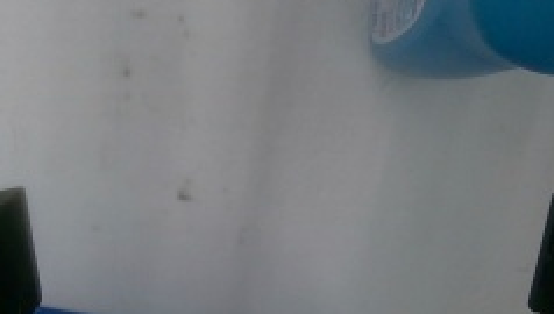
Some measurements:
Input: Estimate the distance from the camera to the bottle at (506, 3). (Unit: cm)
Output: 11.6
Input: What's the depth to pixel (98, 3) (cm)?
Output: 27.1
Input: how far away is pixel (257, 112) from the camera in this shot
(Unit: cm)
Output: 28.0
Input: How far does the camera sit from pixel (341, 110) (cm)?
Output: 27.9
